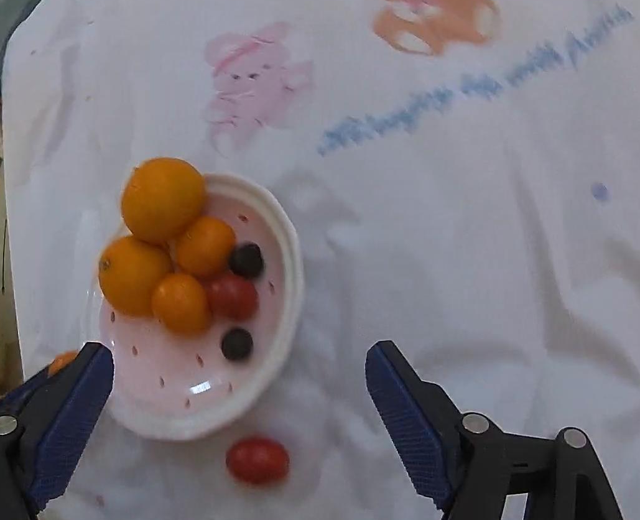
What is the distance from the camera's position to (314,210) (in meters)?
0.244

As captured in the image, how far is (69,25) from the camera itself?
1.340 ft

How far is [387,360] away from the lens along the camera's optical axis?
0.350 feet

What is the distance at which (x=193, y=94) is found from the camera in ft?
1.053

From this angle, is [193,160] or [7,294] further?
[7,294]

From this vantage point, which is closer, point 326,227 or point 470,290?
point 470,290

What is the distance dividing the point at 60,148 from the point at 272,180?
29.5 cm

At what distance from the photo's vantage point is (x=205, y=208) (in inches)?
10.89

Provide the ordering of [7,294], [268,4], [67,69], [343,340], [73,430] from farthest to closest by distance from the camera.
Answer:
[7,294], [67,69], [268,4], [343,340], [73,430]

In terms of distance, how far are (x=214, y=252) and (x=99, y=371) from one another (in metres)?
0.155

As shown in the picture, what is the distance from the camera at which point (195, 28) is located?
34.6 centimetres

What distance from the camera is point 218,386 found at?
0.240 metres

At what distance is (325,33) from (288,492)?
335mm

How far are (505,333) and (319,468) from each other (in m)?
0.126

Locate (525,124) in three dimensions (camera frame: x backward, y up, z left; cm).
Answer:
(-19.9, 7.8, -12.9)

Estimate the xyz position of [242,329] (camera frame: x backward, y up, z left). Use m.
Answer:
(-0.239, -0.045, 0.048)

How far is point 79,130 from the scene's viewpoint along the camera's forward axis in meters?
0.370

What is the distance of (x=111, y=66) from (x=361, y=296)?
0.416m

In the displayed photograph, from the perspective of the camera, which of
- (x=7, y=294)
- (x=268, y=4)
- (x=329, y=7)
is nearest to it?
(x=329, y=7)

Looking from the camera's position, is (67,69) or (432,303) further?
(67,69)

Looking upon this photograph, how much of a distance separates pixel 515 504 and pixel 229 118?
13.13 inches

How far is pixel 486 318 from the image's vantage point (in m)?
0.187

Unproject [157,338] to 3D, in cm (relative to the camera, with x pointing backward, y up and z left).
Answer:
(-27.1, -6.2, 12.3)
